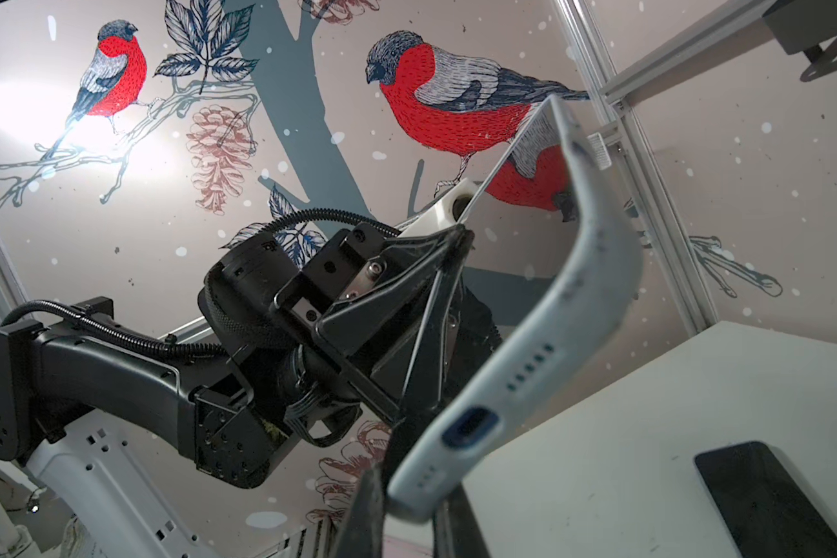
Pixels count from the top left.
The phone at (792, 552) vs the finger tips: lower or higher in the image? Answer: lower
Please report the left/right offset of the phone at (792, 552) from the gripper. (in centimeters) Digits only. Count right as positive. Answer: 30.7
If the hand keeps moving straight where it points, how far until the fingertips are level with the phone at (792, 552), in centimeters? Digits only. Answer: 14.9
